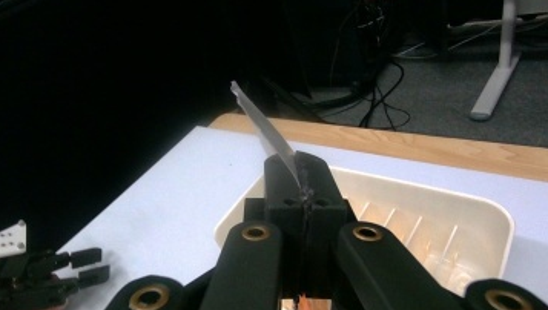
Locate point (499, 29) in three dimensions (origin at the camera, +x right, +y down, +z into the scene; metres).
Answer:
(1.187, -0.659, 1.825)

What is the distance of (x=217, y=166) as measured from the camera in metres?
0.592

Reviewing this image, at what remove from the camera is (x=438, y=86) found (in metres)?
1.620

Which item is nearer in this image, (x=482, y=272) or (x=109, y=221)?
(x=482, y=272)

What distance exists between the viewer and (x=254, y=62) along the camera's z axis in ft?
5.396

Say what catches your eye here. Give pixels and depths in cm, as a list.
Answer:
- cream ribbed tray (487, 212): 26.7 cm

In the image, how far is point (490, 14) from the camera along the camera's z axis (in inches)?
73.26

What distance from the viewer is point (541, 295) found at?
0.930ft

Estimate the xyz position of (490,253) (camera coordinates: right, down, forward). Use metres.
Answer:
(0.177, 0.081, 0.277)

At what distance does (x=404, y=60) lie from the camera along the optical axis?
191.5 centimetres

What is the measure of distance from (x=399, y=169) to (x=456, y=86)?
135.4 cm

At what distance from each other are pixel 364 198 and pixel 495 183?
161 mm

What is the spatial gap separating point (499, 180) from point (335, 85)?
1.478m

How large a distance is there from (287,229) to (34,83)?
42.49 inches

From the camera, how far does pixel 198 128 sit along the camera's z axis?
72.2 centimetres

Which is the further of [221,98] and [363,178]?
[221,98]

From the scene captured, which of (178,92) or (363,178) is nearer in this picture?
(363,178)

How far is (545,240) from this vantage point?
31.7 centimetres
